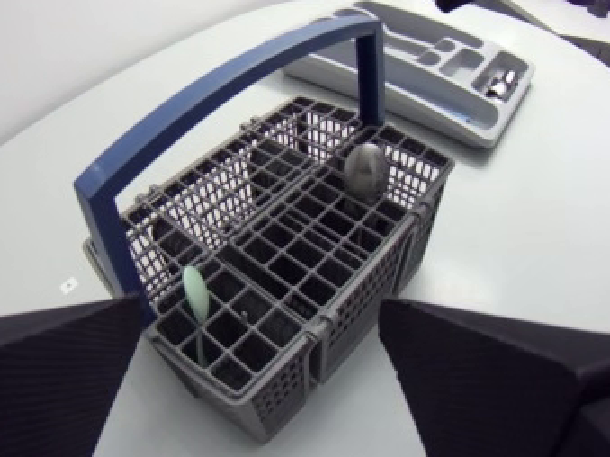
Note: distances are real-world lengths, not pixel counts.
* **the spot at pixel [206, 143] / the spot at pixel [238, 452] distance:** 0.365 metres
* **the spot at pixel [303, 200] camera range:** 0.254 metres
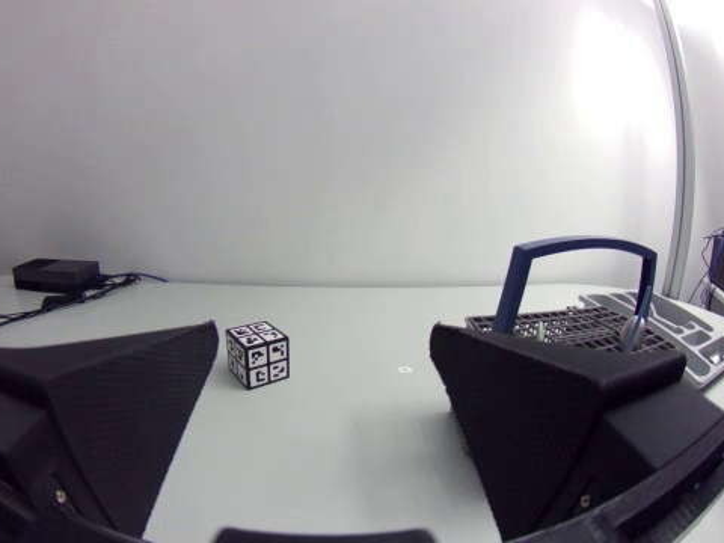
* **the spot at pixel [220, 249] / the spot at pixel [88, 216] distance:** 0.393 metres
* **the spot at pixel [220, 249] camera range:** 0.757 metres
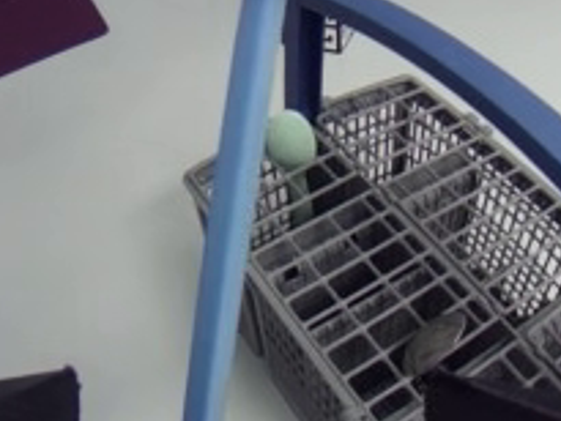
* **the spot at pixel [414, 56] / the spot at pixel [250, 362] distance:** 0.228 metres
* **the spot at pixel [433, 140] camera range:** 0.319 metres
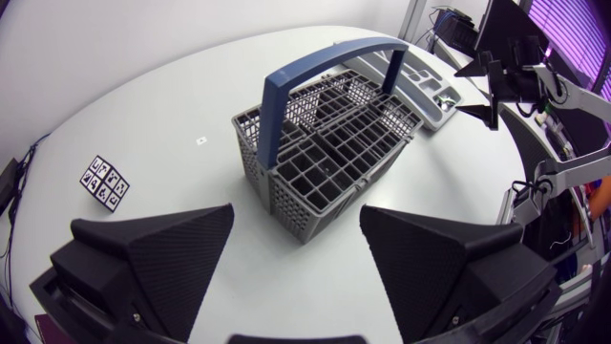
* **the spot at pixel [180, 92] / the spot at pixel [155, 251] distance:** 0.495 metres
* **the spot at pixel [303, 41] camera range:** 0.650 metres
